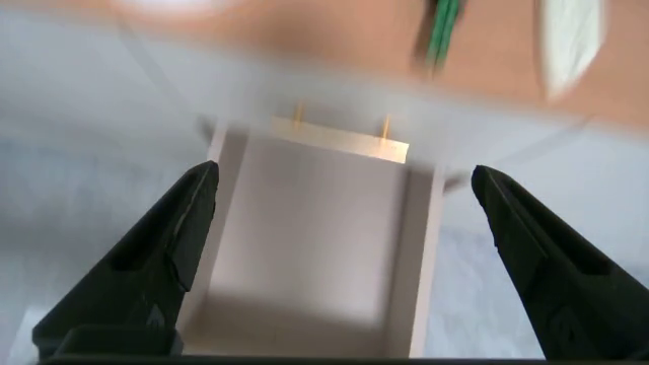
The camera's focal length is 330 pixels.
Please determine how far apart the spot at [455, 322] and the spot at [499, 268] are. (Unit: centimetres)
~21 cm
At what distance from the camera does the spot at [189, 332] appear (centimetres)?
That's 52 cm.
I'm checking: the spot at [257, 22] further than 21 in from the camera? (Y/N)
N
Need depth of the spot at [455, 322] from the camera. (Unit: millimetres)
It's roughly 992 mm from the lens.
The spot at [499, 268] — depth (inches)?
40 in, roughly.
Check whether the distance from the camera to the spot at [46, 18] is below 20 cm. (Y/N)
N
